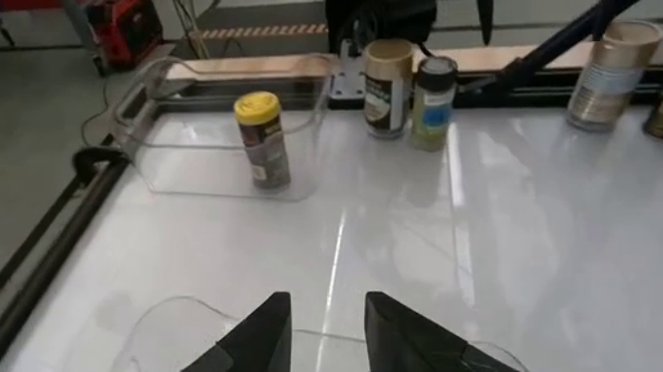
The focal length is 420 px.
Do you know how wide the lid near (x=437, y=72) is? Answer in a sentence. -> My estimate is 0.042 m.
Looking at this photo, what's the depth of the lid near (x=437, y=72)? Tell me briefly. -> 0.465 m.
